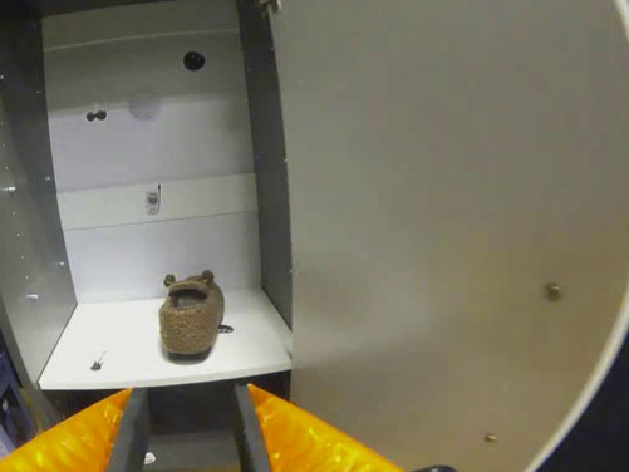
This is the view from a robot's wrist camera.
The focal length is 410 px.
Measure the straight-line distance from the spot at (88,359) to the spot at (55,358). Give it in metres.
0.047 m

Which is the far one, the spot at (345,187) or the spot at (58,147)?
the spot at (58,147)

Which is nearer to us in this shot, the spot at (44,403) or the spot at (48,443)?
the spot at (48,443)

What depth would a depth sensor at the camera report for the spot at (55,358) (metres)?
0.436 m

